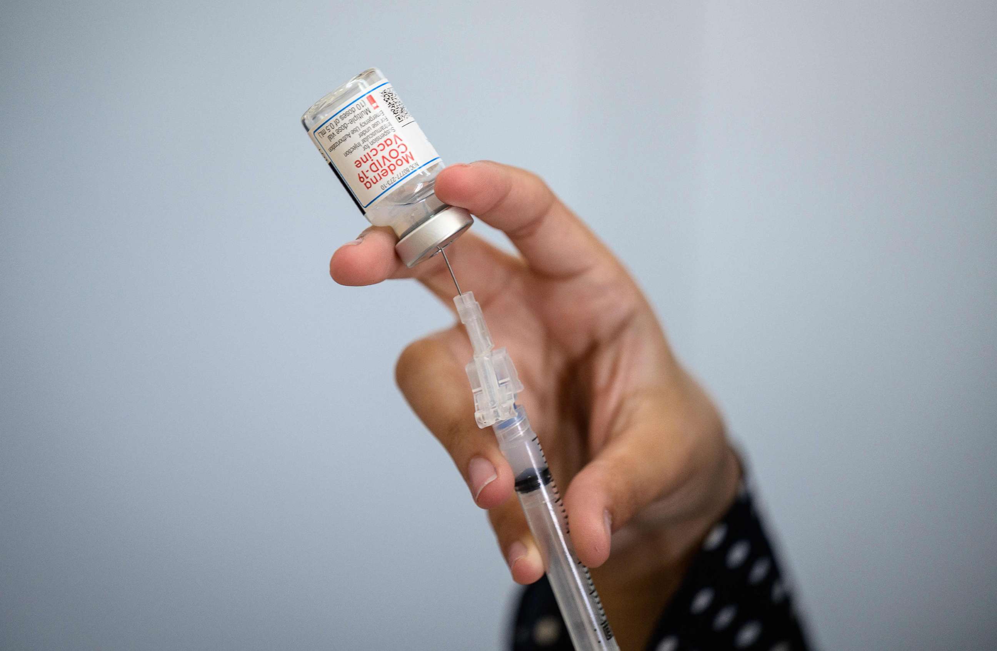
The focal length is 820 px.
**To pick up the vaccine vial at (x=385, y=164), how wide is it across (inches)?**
0.8 in

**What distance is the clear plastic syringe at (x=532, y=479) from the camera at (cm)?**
20.2 cm

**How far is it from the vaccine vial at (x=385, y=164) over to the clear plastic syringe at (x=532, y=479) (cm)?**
8.3 cm

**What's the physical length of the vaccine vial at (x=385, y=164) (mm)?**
44 mm

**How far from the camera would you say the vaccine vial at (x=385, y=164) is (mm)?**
187 mm

